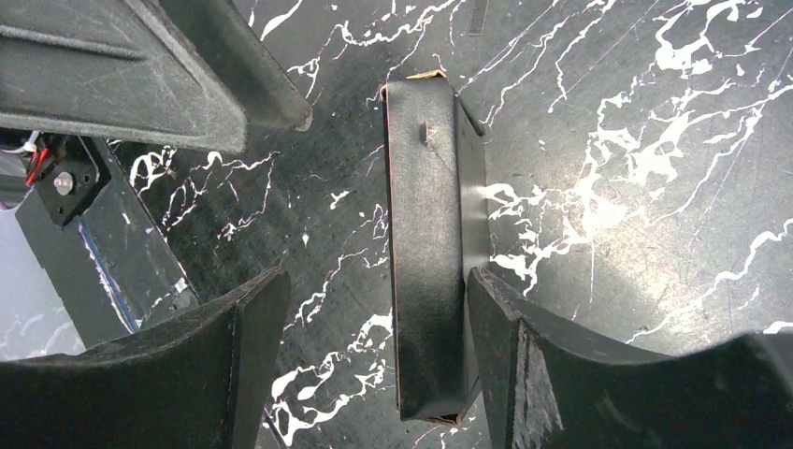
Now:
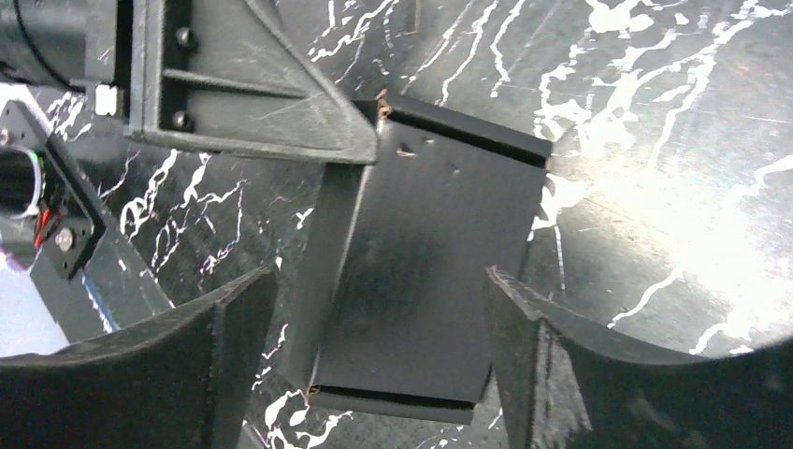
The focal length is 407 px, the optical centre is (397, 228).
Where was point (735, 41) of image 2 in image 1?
[784, 100]
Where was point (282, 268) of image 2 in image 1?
[308, 246]
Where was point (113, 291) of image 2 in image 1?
[113, 243]
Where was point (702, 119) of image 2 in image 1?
[744, 166]
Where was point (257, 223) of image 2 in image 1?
[287, 197]
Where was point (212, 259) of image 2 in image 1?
[232, 226]
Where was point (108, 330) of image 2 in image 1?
[104, 284]
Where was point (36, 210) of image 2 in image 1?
[34, 147]
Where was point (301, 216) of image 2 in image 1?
[335, 197]
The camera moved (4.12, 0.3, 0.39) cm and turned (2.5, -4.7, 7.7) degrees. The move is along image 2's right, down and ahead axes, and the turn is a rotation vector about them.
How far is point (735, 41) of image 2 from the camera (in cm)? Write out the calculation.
Match in image 1: (784, 100)
Lens distortion: small
Corrected for the turn = (784, 100) rotated by (-2.5, 4.7, -7.7) degrees = (824, 53)
Parallax in x = 824 − 735 = 89 px
Pixels from centre = 824 − 397 = 427 px
Depth = (focal length × move right − pixels from centre × move ahead) / parallax = (407 × 4.12 − 427 × 0.39) / 89 = (1676.84 − 166.53) / 89 = 1510.31 / 89 = 17.0 cm
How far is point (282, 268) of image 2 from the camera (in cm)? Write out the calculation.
Match in image 1: (308, 246)
Lens distortion: small
Corrected for the turn = (308, 246) rotated by (-2.5, 4.7, -7.7) degrees = (346, 273)
Parallax in x = 346 − 282 = 64 px
Pixels from centre = 346 − 397 = -51 px
Depth = (focal length × move right − pixels from centre × move ahead) / parallax = (407 × 4.12 − (-51) × 0.39) / 64 = (1676.84 − (-19.89)) / 64 = 1696.73 / 64 = 26.5 cm
